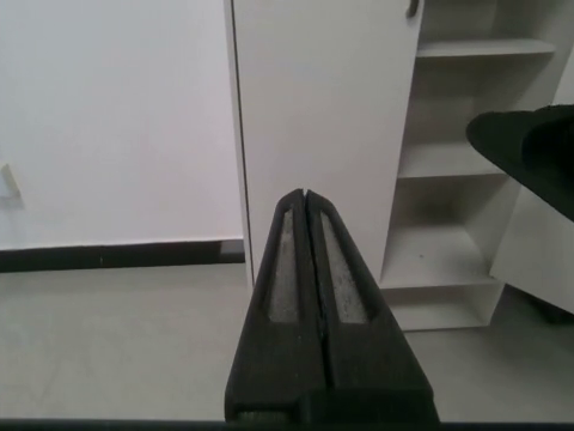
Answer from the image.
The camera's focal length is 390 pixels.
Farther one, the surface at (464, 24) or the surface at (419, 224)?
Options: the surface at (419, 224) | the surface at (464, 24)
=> the surface at (419, 224)
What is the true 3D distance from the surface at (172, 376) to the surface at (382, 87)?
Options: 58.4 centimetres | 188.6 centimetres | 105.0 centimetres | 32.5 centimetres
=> 58.4 centimetres
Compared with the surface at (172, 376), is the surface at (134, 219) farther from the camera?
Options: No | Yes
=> Yes
